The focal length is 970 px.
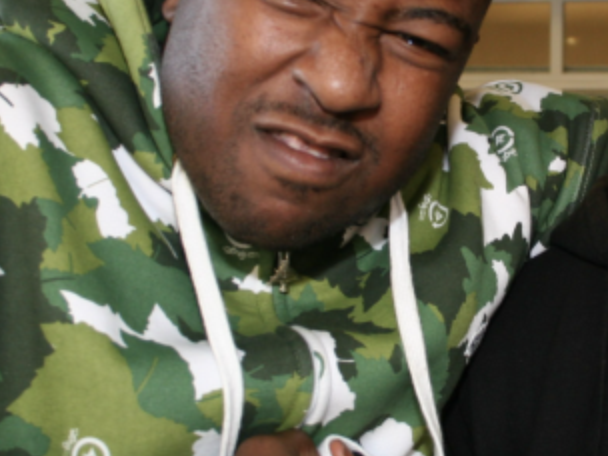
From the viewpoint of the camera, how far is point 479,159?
142 cm

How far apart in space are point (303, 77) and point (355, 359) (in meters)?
0.34

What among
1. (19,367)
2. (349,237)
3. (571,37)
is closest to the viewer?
(19,367)

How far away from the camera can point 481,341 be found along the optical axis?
4.48 feet

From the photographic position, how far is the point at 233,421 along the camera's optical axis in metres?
1.07

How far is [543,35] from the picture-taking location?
557 cm

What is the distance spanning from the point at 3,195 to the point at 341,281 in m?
0.42

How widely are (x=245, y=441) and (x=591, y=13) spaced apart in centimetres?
496

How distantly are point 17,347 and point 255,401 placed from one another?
0.81ft

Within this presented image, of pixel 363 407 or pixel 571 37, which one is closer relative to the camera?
pixel 363 407

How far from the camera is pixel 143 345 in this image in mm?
1093

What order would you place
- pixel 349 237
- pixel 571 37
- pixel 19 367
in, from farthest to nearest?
pixel 571 37, pixel 349 237, pixel 19 367

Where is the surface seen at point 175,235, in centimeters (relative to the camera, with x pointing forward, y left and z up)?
(119, 15, -1)

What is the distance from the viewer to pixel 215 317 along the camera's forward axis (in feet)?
3.67

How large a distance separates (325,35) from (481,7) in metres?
0.23

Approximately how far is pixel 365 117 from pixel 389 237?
0.21 m

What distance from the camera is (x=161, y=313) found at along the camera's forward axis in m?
1.14

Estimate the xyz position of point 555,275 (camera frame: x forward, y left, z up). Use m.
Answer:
(1.35, -0.36, -0.07)

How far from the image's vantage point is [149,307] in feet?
3.72

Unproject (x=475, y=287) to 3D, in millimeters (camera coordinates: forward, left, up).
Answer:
(1292, -229, -80)

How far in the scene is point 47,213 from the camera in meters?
1.09

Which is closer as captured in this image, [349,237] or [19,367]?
[19,367]
